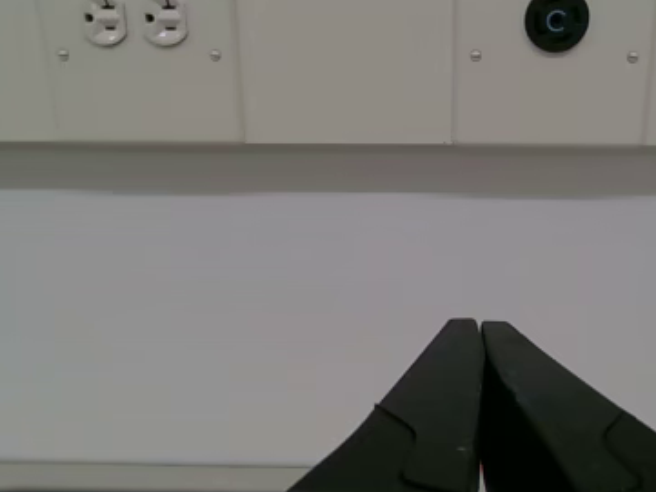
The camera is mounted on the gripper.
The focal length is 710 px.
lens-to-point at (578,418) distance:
70 millimeters
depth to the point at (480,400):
77 millimeters
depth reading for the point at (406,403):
75 millimeters
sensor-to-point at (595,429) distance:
68 millimeters
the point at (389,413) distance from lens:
74 millimeters
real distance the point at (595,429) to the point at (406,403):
20 millimeters
